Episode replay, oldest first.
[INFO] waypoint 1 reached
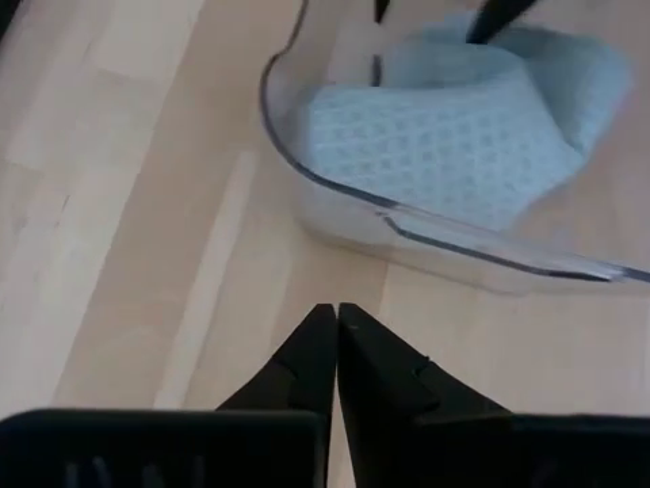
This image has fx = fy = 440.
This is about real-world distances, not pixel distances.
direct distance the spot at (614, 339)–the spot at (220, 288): 206 millimeters
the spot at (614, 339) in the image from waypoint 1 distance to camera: 236 millimeters
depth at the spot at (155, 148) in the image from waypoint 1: 230 millimeters
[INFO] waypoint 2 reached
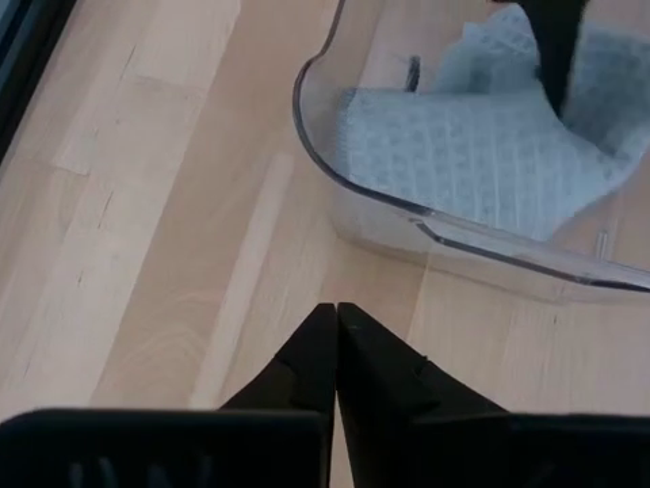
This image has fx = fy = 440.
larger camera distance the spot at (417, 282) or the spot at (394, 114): the spot at (417, 282)
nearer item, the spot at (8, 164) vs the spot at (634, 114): the spot at (634, 114)
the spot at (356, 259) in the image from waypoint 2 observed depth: 229 millimeters
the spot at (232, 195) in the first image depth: 230 millimeters
